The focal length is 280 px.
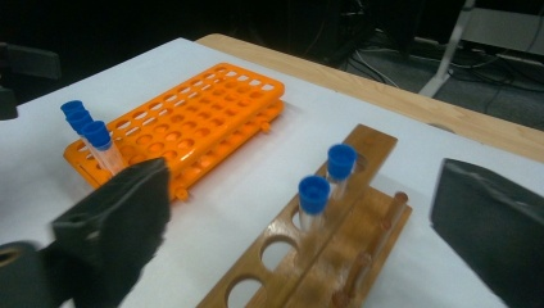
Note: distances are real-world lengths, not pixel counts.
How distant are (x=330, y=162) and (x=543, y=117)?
172.2 cm

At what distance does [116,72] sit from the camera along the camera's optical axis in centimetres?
52.3

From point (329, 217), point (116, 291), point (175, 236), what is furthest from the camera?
point (175, 236)

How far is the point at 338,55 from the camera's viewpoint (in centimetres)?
170.4

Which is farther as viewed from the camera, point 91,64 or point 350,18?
point 350,18

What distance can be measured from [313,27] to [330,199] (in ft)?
5.131

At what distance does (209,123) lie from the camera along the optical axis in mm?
314

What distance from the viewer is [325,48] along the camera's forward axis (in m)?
1.628

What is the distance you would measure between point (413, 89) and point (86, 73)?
1589mm

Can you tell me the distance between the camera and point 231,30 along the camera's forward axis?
5.319 ft

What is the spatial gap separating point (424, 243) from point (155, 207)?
249mm

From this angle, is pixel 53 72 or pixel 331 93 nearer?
pixel 53 72

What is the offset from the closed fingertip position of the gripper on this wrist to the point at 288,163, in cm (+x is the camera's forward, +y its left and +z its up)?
(21.6, -1.1, -0.5)

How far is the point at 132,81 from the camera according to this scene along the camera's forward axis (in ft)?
1.622

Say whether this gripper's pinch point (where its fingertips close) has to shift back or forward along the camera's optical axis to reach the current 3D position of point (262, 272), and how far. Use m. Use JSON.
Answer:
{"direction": "forward", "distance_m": 0.040}

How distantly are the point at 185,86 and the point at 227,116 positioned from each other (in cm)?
9.0

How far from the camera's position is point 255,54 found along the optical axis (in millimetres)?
584

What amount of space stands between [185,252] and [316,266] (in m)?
0.120

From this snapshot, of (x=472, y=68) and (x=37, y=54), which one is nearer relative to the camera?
(x=37, y=54)

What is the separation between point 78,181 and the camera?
32.7 centimetres

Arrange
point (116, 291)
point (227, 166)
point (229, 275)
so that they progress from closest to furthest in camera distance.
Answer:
point (116, 291)
point (229, 275)
point (227, 166)

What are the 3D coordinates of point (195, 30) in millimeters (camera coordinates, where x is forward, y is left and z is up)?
(1444, 394, 641)

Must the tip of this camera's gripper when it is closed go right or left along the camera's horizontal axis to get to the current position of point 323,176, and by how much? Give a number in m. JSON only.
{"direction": "right", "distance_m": 0.029}

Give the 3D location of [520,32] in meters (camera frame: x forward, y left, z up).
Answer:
(1.247, -1.118, 0.543)

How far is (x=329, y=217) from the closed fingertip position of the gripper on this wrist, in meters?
0.077

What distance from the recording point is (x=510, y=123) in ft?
1.270

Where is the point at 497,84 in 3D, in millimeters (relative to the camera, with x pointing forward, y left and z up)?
(1533, -1251, 385)
